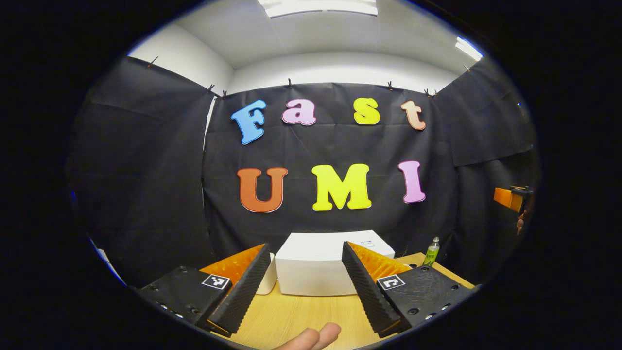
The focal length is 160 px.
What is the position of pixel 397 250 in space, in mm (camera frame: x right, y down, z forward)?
(533, 504, 727)

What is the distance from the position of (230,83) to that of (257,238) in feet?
5.866

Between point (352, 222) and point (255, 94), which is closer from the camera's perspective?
point (352, 222)

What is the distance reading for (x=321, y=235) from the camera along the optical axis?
641 millimetres

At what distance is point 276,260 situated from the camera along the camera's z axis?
1.298 ft

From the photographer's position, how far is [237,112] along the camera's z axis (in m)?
0.893

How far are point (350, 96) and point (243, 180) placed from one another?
35.80 inches

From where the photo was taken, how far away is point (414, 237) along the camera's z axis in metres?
0.729

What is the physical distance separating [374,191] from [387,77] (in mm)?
1083

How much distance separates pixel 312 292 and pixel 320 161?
712mm

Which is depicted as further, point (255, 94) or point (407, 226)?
point (255, 94)

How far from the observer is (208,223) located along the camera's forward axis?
2.529 ft

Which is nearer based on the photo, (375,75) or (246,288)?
(246,288)

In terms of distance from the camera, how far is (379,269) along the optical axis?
0.088 meters

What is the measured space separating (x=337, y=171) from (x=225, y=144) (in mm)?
719

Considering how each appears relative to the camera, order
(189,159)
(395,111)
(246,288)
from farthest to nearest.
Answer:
1. (395,111)
2. (189,159)
3. (246,288)

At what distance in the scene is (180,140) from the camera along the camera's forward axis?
0.647m

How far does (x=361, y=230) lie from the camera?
769mm

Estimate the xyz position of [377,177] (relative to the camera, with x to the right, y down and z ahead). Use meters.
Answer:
(0.388, 0.002, 0.812)

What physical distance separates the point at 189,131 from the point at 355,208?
3.675 feet

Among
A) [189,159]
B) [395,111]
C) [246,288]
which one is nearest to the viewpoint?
[246,288]

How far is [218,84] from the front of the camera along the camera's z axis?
1177 mm

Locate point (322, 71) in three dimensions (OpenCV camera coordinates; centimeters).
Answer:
(11.4, -99.9, 101.4)
